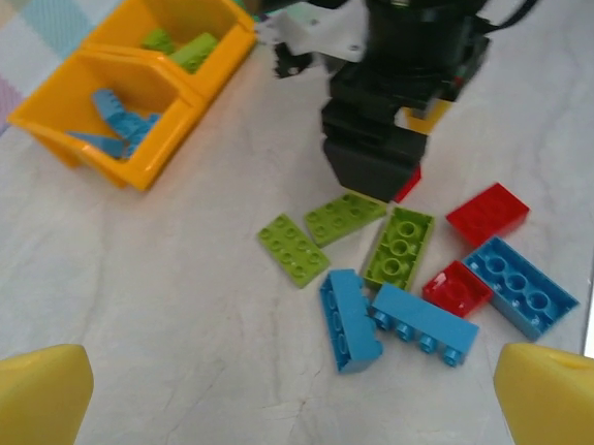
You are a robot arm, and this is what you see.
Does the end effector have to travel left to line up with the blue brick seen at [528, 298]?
No

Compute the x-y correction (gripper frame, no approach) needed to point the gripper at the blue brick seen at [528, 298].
Right by 15.0 cm, down by 8.8 cm

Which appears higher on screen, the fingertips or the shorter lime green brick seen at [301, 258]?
The shorter lime green brick seen at [301, 258]

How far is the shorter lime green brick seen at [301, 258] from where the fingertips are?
23.3 cm

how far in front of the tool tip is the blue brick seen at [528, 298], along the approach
13.6 cm

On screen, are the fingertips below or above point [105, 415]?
Above

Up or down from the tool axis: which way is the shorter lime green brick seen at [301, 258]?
Down

